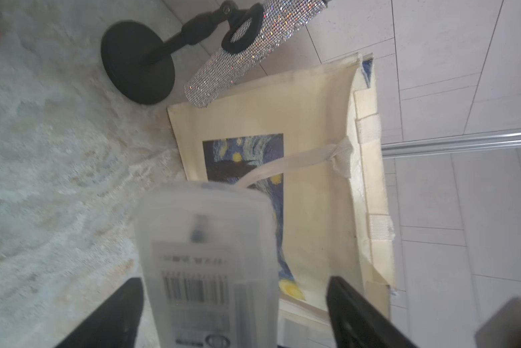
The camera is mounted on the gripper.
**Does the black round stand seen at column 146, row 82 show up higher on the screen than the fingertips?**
Yes.

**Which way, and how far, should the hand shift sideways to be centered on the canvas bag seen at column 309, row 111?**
My estimate is 7.9 centimeters right.

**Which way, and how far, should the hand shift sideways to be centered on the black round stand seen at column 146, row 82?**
My estimate is 13.3 centimeters left.

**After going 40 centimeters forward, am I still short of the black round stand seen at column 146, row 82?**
no

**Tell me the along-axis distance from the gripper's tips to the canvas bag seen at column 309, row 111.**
17.5 centimeters ahead.

